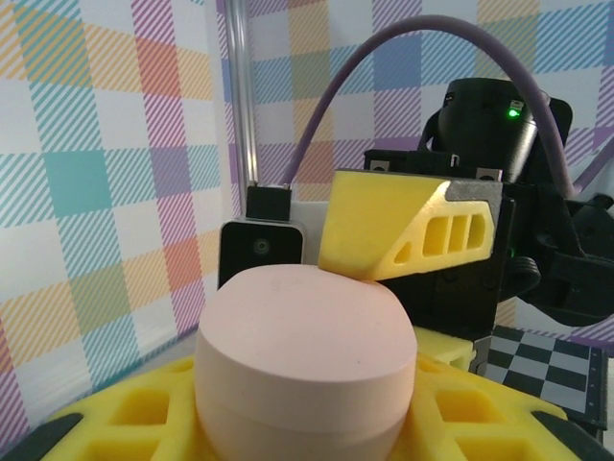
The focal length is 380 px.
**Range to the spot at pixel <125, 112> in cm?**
59.4 cm.

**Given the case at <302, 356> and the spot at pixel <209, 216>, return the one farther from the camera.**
That would be the spot at pixel <209, 216>.

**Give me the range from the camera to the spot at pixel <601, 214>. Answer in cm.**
Maybe 21.3 cm.

